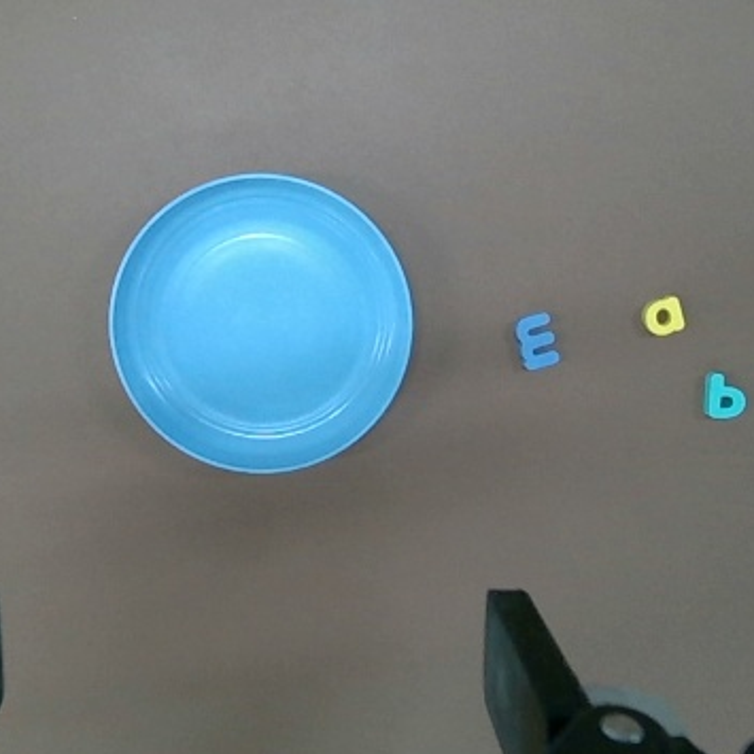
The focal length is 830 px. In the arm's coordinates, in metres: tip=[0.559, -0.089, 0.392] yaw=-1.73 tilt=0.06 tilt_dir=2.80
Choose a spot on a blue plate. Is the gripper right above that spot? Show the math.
Blue plate: pixel (260, 294)
Spot straight below the gripper: (288, 304)
Gap right in the image ≈ -0.019 m
Gap up in the image ≈ 0.008 m
Image right, in the arm's axes = (cos(yaw), sin(yaw)) = (cos(-1.73), sin(-1.73)) = (-0.159, -0.987)
Image up, in the arm's axes = (-sin(yaw), cos(yaw)) = (0.987, -0.159)
Move = gap right × image right + gap up × image up = -0.019 × (-0.159, -0.987) + 0.008 × (0.987, -0.159) = (0.011, 0.017) m
Goal = tip + move = (0.559, -0.089) + (0.011, 0.017) = (0.570, -0.072) m
Distance to move = √(0.011² + 0.017²) = 0.02025 m
Lined up (within 0.02 m)? 0.02025 ≥ 0.02, so no
